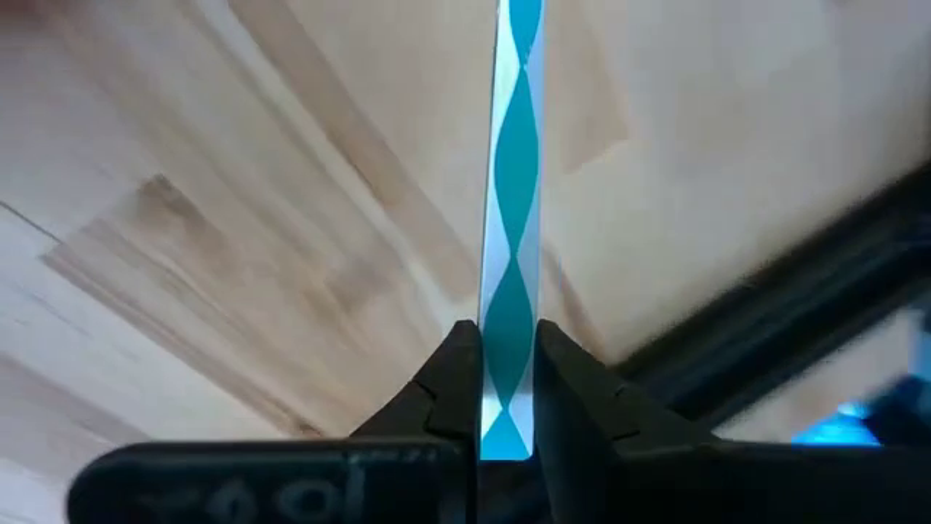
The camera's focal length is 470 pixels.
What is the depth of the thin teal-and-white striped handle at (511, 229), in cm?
9.6
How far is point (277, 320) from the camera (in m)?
0.175
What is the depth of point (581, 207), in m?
0.194
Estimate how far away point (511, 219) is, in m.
0.099
